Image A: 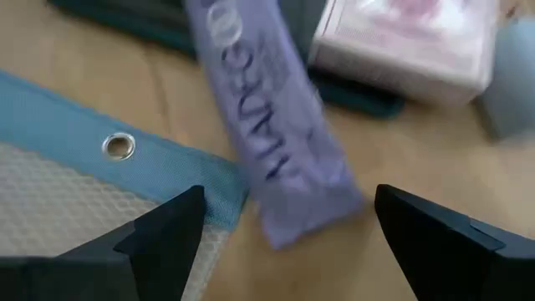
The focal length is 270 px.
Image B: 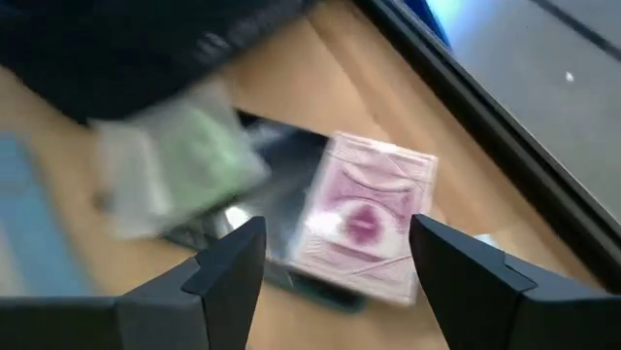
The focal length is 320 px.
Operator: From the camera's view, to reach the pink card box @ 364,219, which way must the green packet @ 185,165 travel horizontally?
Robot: right
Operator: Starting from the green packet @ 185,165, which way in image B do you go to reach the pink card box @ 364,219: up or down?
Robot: down
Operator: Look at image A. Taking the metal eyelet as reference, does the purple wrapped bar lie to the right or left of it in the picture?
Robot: right
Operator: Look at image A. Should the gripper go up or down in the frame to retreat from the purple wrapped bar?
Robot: down
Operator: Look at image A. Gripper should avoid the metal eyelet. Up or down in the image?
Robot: down
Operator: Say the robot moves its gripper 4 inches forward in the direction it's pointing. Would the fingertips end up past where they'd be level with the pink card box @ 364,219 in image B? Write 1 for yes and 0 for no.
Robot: 1
